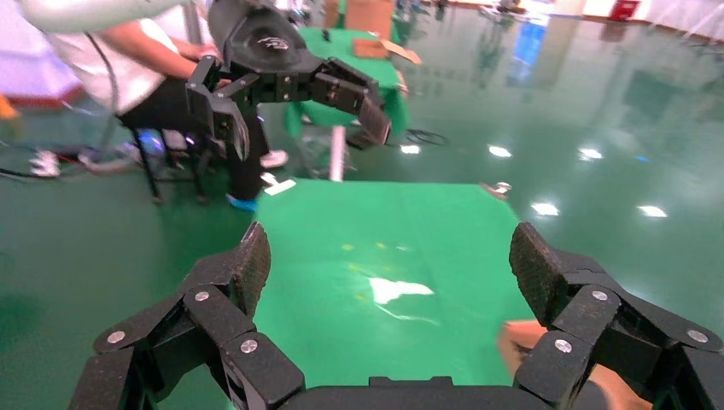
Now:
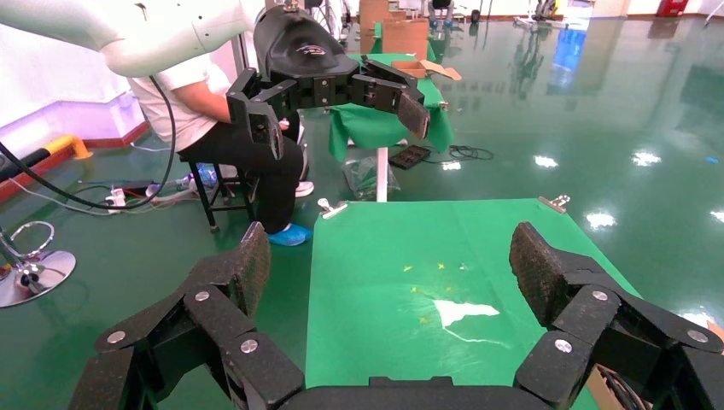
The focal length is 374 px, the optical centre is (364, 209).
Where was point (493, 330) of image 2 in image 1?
[426, 308]
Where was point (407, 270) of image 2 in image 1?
[347, 248]
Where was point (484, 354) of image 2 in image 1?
[414, 331]
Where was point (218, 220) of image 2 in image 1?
[163, 192]
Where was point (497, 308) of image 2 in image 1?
[431, 288]
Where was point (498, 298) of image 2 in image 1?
[432, 278]
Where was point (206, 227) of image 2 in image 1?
[148, 198]
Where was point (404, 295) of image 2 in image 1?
[341, 273]
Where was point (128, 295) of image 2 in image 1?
[57, 267]
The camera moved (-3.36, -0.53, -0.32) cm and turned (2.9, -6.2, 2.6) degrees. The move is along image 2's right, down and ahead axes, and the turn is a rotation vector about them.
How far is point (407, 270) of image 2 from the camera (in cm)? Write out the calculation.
Match in image 1: (347, 248)
Lens distortion: small
Corrected for the turn = (347, 248) rotated by (-2.9, 6.2, -2.6) degrees = (390, 267)
Disparity in x = 390 − 407 = -17 px
Pixels from centre = 390 − 364 = 26 px
Depth = (focal length × move right − pixels from centre × move ahead) ÷ disparity = (374 × (-3.36) − 26 × (-0.32)) ÷ (-17) = (-1256.64 − (-8.32)) ÷ (-17) = -1248.32 ÷ (-17) = 73.4 cm
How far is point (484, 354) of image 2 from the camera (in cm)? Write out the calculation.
Match in image 1: (414, 331)
Lens distortion: small
Corrected for the turn = (414, 331) rotated by (-2.9, 6.2, -2.6) degrees = (463, 352)
Disparity in x = 463 − 484 = -21 px
Pixels from centre = 463 − 364 = 99 px
Depth = (focal length × move right − pixels from centre × move ahead) ÷ disparity = (374 × (-3.36) − 99 × (-0.32)) ÷ (-21) = (-1256.64 − (-31.68)) ÷ (-21) = -1224.96 ÷ (-21) = 58.3 cm
